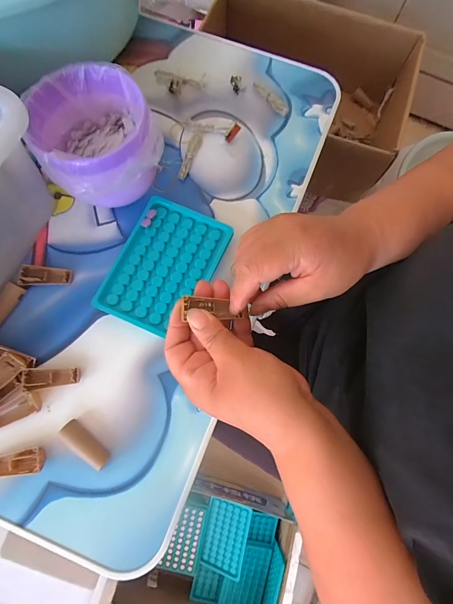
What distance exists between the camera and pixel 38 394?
0.942 ft

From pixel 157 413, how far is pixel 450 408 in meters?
0.23

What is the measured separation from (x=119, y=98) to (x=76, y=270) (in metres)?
0.18

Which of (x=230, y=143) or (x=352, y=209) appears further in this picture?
(x=230, y=143)

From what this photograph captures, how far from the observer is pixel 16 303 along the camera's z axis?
30.8cm

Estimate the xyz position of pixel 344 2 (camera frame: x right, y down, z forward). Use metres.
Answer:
(0.315, -0.799, 0.820)

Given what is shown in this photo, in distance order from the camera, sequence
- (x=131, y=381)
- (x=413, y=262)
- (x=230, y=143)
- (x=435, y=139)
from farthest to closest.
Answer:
(x=435, y=139) > (x=230, y=143) > (x=131, y=381) > (x=413, y=262)

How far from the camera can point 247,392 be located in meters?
0.20

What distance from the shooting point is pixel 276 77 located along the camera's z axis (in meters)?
0.40

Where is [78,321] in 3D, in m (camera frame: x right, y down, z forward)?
(-0.151, 0.020, 0.312)

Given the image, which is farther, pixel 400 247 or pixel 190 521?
pixel 190 521

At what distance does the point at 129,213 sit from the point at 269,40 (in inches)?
23.37

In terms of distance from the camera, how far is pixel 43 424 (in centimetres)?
28.4

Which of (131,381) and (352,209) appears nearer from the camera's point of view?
(352,209)

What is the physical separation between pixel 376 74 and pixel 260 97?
18.19 inches

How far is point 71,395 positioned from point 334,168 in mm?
540

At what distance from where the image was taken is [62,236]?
1.089 ft

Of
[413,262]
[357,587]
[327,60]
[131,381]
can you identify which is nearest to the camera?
[357,587]

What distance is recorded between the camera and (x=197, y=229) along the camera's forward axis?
0.32 m

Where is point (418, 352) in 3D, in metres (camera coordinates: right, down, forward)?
(0.126, 0.033, 0.202)

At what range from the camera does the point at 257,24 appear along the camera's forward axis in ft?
2.07

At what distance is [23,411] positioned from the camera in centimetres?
28.4

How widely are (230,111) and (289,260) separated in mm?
269
